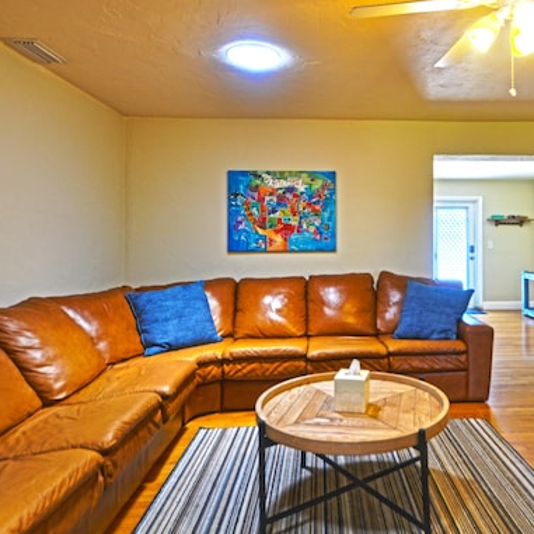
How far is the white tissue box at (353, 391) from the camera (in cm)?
173.3
